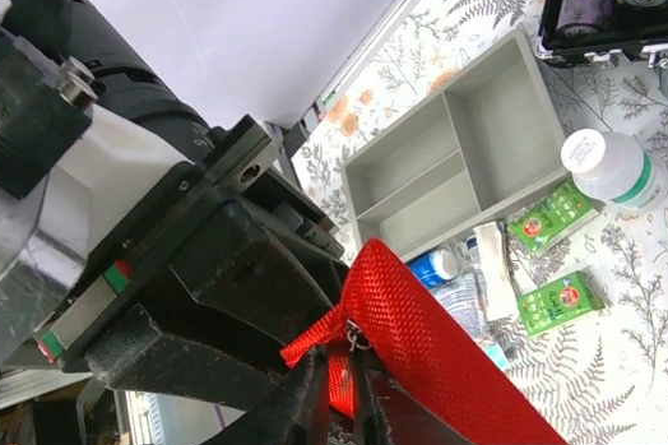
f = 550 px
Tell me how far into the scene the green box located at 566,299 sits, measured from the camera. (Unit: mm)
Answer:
430 millimetres.
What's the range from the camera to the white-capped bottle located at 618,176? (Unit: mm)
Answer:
356 millimetres.
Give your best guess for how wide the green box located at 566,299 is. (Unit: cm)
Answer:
3.4 centimetres.
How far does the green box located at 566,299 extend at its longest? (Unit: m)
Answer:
0.058 metres.
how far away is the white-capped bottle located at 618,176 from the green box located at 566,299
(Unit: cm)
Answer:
11.0 centimetres.
